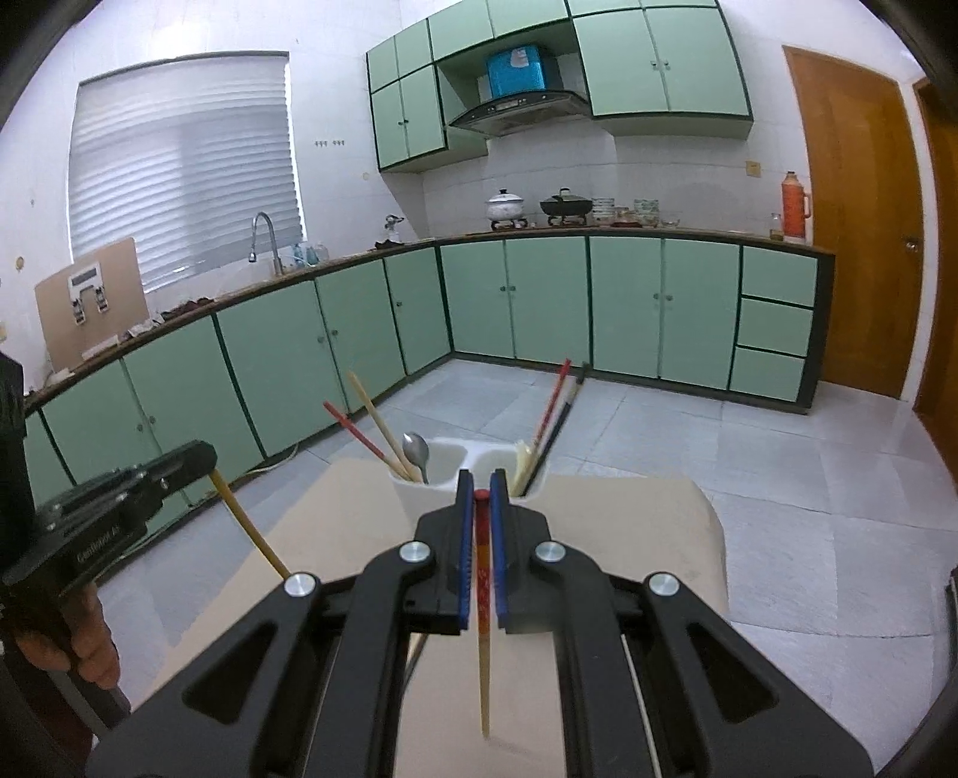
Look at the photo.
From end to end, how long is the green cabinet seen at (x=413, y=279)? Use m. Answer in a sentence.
The longest measurement of the green cabinet seen at (x=413, y=279) is around 0.671 m.
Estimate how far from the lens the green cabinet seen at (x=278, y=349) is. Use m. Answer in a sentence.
In camera coordinates, the green cabinet seen at (x=278, y=349) has a depth of 1.393 m.
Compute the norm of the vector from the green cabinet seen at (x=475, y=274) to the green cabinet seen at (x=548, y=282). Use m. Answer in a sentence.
The 3D distance between the green cabinet seen at (x=475, y=274) and the green cabinet seen at (x=548, y=282) comes to 0.458 m.
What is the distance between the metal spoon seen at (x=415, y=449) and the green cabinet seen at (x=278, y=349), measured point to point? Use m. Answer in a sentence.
The 3D distance between the metal spoon seen at (x=415, y=449) and the green cabinet seen at (x=278, y=349) comes to 1.304 m.
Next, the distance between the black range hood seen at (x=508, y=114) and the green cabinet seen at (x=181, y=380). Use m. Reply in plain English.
Straight-line distance, the black range hood seen at (x=508, y=114) to the green cabinet seen at (x=181, y=380): 2.028 m.
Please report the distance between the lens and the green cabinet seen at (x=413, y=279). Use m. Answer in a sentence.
The camera depth at the green cabinet seen at (x=413, y=279) is 1.991 m.
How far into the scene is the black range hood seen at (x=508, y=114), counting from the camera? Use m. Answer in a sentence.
From the lens, the black range hood seen at (x=508, y=114) is about 1.577 m away.
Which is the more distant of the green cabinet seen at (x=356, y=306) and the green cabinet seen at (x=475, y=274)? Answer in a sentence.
Measured from the camera, the farther of the green cabinet seen at (x=356, y=306) and the green cabinet seen at (x=475, y=274) is the green cabinet seen at (x=475, y=274).
